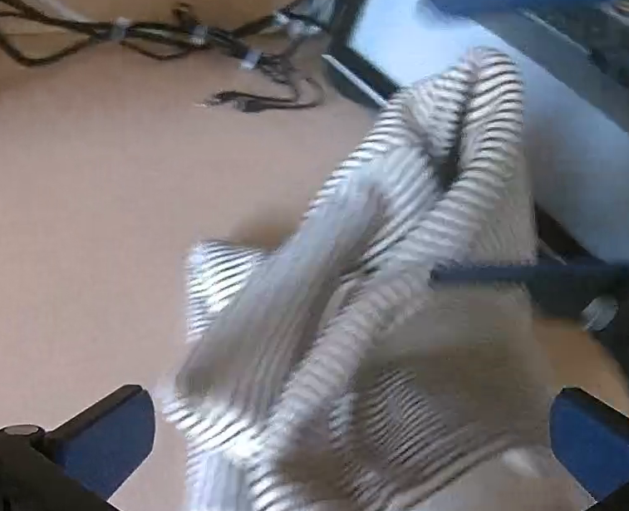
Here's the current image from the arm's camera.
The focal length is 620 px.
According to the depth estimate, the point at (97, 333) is 25.0 cm from the camera.
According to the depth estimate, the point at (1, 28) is 35.4 cm from the camera.
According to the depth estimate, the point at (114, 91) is 38.3 cm from the camera.
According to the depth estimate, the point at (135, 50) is 42.4 cm from the camera.
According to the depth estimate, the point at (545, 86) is 37.2 cm from the camera.
